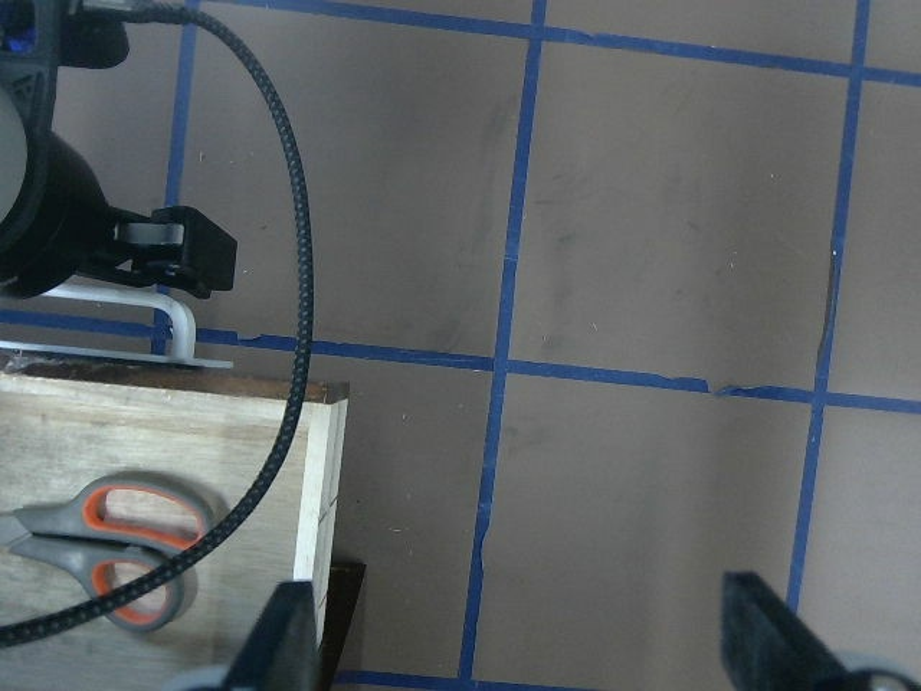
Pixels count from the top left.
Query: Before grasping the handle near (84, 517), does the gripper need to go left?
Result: yes
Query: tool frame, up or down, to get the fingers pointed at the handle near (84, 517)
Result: down
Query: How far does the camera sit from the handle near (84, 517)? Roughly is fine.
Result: 14 in
